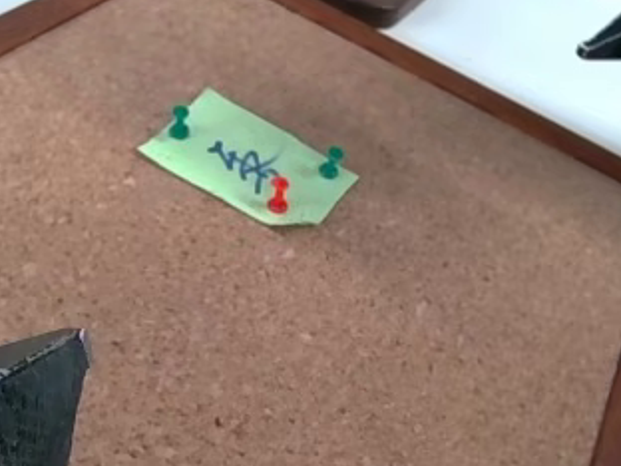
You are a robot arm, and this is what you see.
measured depth of pixel 227,118 ... 31.8 centimetres
pixel 466,371 depth from viewpoint ... 25.8 centimetres
camera-to-pixel 96,38 distance ... 33.4 centimetres
greater camera distance (pixel 327,241, pixel 227,98) ... pixel 227,98
pixel 96,38 to pixel 227,118 dist ... 6.9 centimetres
sensor-to-pixel 454,255 distance ... 29.8 centimetres
